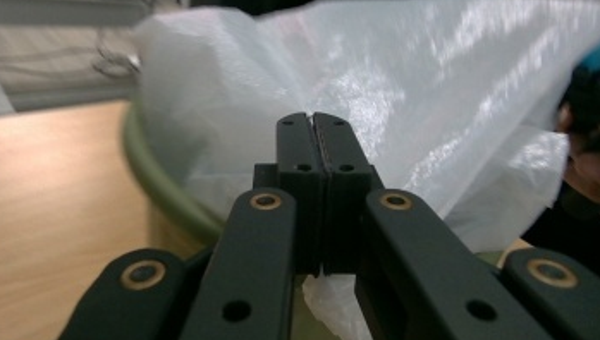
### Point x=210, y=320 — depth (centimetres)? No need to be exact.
Its depth is about 5 centimetres.

